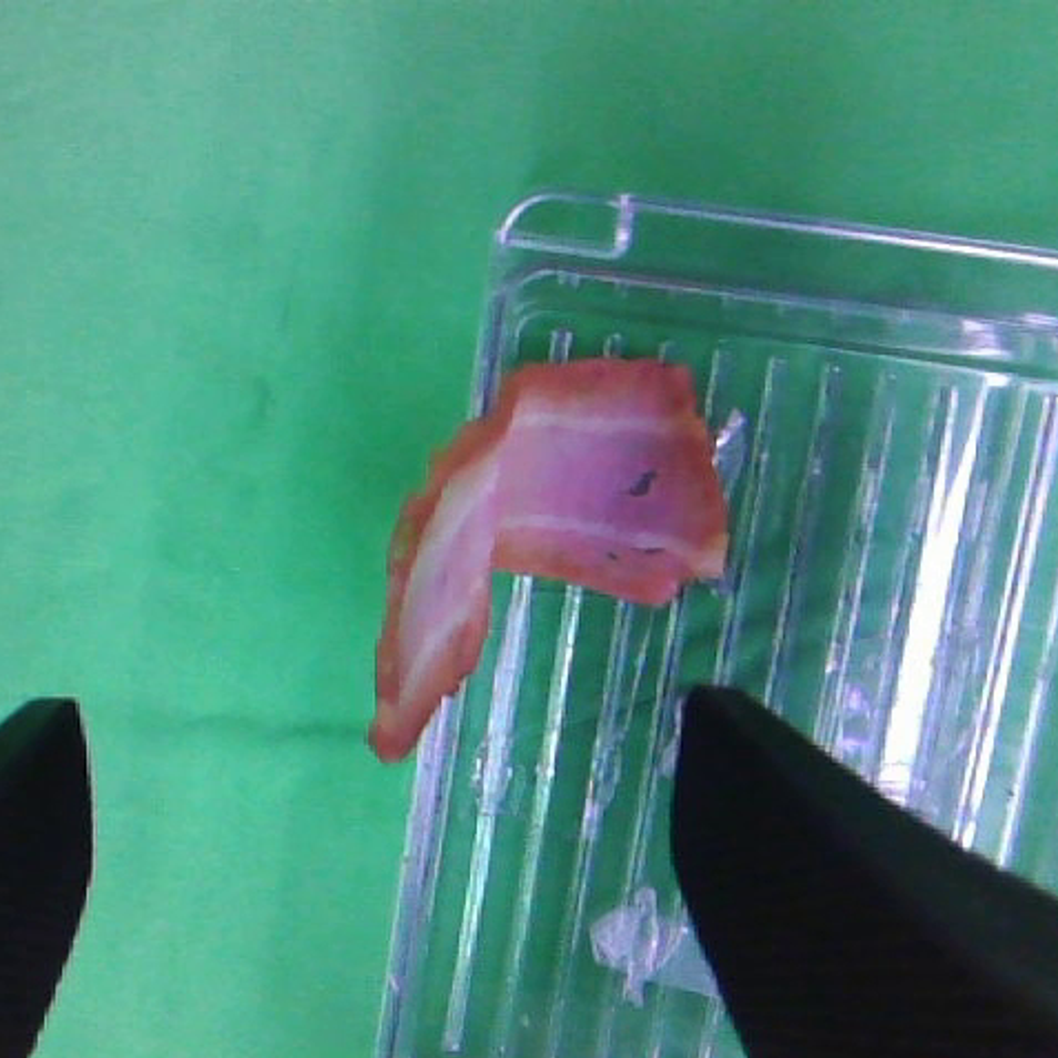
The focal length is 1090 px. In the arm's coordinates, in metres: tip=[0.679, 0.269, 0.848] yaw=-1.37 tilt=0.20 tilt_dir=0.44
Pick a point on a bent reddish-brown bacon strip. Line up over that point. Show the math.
Bent reddish-brown bacon strip: at (586, 486)
Spot straight below the gripper: (380, 709)
Error right in the image ~ 0.040 m
Error up in the image ~ 0.013 m
Image right, in the arm's axes = (cos(yaw), sin(yaw)) = (cos(-1.37), sin(-1.37)) = (0.199, -0.980)
Image up, in the arm's axes = (-sin(yaw), cos(yaw)) = (0.980, 0.199)
Move = error right * image right + error up * image up = 0.040 * (0.199, -0.980) + 0.013 * (0.980, 0.199) = (0.021, -0.037) m
Target = tip + move = (0.679, 0.269) + (0.021, -0.037) = (0.700, 0.232) m
Distance to move = sqrt(0.021**2 + (-0.037)**2) = 0.043 m
Lined up to begin with (within 0.02 m)? 0.043 >= 0.02, so no
